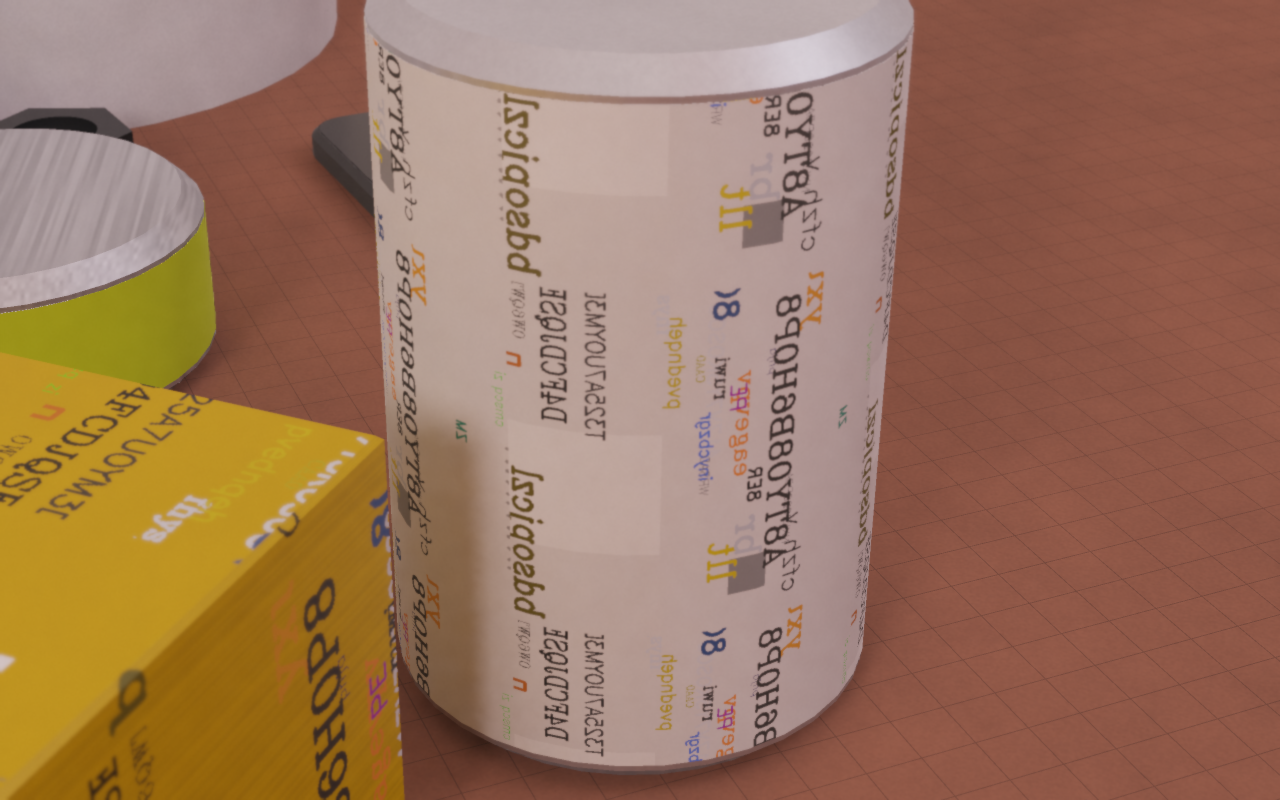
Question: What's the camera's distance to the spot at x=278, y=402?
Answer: 15in

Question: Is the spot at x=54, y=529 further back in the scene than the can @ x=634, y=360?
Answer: no

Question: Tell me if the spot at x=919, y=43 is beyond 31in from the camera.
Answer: no

